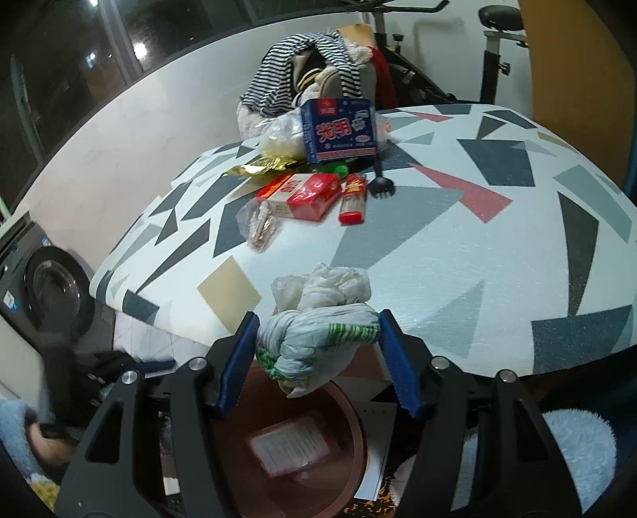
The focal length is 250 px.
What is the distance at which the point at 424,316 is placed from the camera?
0.456ft

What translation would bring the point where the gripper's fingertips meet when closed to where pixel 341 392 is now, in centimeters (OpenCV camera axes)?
(2.6, 12.6, 13.1)

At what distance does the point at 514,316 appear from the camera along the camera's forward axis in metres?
0.113

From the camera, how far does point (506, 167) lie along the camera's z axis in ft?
0.700

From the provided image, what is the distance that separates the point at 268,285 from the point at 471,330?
0.156 meters

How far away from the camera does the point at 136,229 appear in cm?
45.4

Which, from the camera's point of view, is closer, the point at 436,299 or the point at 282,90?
the point at 436,299

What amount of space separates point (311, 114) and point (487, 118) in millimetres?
360

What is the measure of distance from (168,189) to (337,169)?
0.525 metres

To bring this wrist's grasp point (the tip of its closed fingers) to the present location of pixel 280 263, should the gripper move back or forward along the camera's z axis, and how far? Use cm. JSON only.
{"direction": "forward", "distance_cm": 8.5}

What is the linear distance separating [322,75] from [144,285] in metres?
0.746

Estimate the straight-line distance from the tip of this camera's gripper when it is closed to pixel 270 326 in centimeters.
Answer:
3.4

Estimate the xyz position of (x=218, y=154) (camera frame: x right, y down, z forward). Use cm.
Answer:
(-29.5, -29.9, 63.9)

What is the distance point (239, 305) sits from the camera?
195 millimetres

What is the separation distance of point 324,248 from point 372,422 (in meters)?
0.438

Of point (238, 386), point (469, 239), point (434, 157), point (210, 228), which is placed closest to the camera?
point (238, 386)

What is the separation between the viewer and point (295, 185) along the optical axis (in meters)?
0.264

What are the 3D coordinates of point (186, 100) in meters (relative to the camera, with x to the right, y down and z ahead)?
(-0.637, -0.746, 0.876)

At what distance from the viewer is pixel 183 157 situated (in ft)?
3.356

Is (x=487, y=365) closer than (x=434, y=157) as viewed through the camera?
Yes

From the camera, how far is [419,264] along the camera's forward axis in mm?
167

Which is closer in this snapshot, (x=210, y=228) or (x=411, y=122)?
(x=210, y=228)

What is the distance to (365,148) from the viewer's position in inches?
11.21

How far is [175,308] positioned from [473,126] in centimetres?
50.9

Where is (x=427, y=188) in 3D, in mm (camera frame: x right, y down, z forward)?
(111, -68, 226)

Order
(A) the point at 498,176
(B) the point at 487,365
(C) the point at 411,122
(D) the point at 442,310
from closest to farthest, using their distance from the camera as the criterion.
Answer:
(B) the point at 487,365, (D) the point at 442,310, (A) the point at 498,176, (C) the point at 411,122

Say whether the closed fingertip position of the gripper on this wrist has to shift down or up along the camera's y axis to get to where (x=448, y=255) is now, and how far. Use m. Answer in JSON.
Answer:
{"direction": "up", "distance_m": 0.037}
